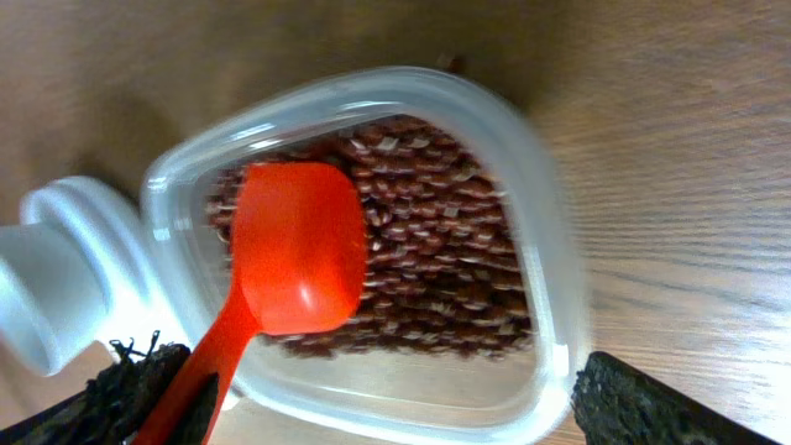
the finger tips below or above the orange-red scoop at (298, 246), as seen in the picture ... Below.
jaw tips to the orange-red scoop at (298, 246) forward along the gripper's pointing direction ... 3.2 cm.
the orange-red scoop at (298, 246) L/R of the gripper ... Left.
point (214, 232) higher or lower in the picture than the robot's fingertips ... Higher.
